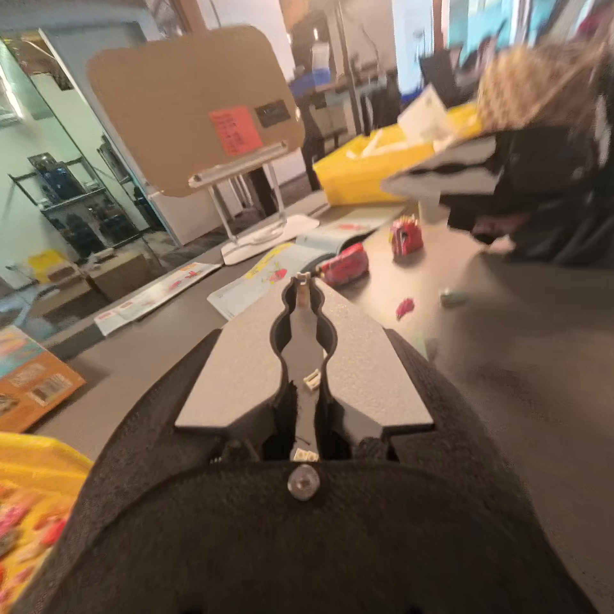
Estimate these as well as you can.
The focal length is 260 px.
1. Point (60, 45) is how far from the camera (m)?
2.67 meters
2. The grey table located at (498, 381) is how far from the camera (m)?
0.18 meters
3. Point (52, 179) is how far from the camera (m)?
4.34 meters
